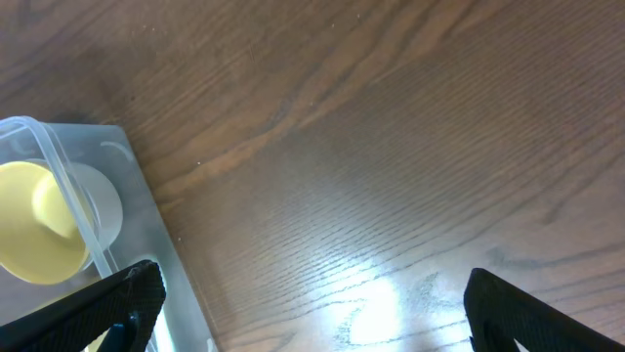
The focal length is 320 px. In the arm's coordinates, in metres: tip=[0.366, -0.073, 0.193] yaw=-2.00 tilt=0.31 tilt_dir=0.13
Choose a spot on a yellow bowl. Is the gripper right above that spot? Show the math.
Yellow bowl: pixel (44, 252)
Going straight down, the gripper lands at: (348, 177)
Offset right in the image ≈ -0.291 m
Offset up in the image ≈ -0.077 m
Image right, in the arm's axes = (cos(yaw), sin(yaw)) = (cos(-2.00), sin(-2.00)) = (-0.416, -0.909)
Image up, in the arm's axes = (-sin(yaw), cos(yaw)) = (0.909, -0.416)
Move = offset right × image right + offset up × image up = -0.291 × (-0.416, -0.909) + (-0.077) × (0.909, -0.416) = (0.051, 0.297) m
Goal = tip + move = (0.366, -0.073) + (0.051, 0.297) = (0.417, 0.224) m
Distance to move = √(0.051² + 0.297²) = 0.301 m
Lined up (within 0.02 m)? 0.301 ≥ 0.02, so no
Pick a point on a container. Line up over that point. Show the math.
Container: pixel (70, 148)
Going straight down, the gripper lands at: (348, 177)
Offset right in the image ≈ -0.227 m
Offset up in the image ≈ 0.028 m
Image right, in the arm's axes = (cos(yaw), sin(yaw)) = (cos(-2.00), sin(-2.00)) = (-0.416, -0.909)
Image up, in the arm's axes = (-sin(yaw), cos(yaw)) = (0.909, -0.416)
Move = offset right × image right + offset up × image up = -0.227 × (-0.416, -0.909) + 0.028 × (0.909, -0.416) = (0.120, 0.195) m
Goal = tip + move = (0.366, -0.073) + (0.120, 0.195) = (0.486, 0.122) m
Distance to move = √(0.120² + 0.195²) = 0.229 m
Already lined up (within 0.02 m)? 0.229 ≥ 0.02, so no
